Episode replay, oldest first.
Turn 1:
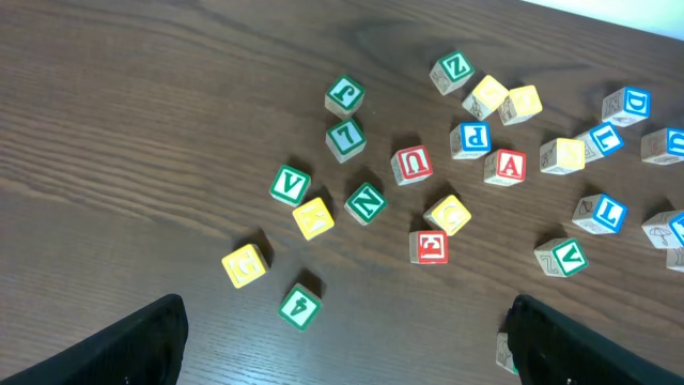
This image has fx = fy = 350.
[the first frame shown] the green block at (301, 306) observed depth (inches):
12
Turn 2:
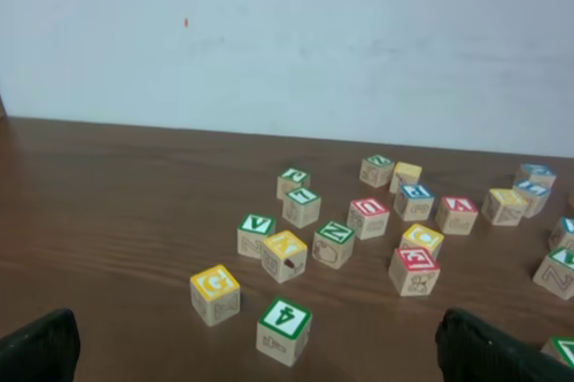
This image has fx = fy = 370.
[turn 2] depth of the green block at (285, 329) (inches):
10
